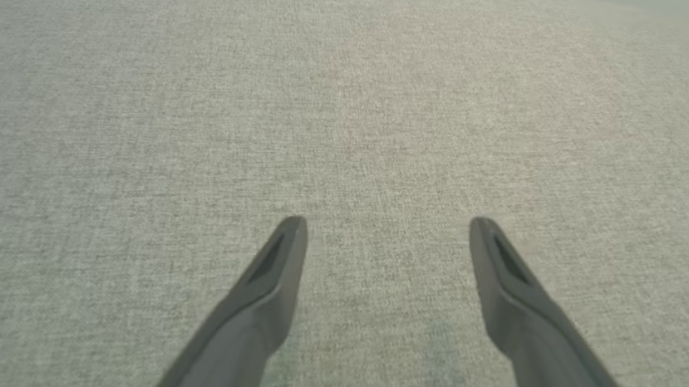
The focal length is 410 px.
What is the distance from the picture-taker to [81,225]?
135 mm

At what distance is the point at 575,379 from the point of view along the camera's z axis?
0.209ft

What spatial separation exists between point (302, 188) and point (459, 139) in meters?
0.076

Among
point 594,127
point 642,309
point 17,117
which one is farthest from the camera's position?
point 594,127

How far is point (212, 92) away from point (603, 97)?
0.208 m

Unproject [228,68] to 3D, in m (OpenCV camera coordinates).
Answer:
(-0.055, -0.060, 0.201)

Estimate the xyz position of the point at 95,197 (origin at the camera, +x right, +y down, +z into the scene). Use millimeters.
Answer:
(-85, 1, 143)

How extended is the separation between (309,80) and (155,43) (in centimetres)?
8.1

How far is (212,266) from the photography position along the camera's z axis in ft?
0.426

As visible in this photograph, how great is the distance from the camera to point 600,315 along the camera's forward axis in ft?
0.428

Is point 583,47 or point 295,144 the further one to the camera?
point 583,47

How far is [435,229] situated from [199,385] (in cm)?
10.1

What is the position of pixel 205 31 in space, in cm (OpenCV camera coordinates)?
(-7.3, -8.6, 22.3)

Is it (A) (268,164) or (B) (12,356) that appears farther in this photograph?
(A) (268,164)

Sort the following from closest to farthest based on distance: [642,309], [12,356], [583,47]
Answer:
1. [12,356]
2. [642,309]
3. [583,47]

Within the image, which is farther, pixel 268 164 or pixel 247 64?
pixel 247 64

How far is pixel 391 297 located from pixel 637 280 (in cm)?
9.4

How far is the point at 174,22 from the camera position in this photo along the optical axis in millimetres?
228

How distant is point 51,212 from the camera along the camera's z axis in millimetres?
138

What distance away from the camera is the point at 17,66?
0.620 ft

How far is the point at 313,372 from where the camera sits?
0.113 meters

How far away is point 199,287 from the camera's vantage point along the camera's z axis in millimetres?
125

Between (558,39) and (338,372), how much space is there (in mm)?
261
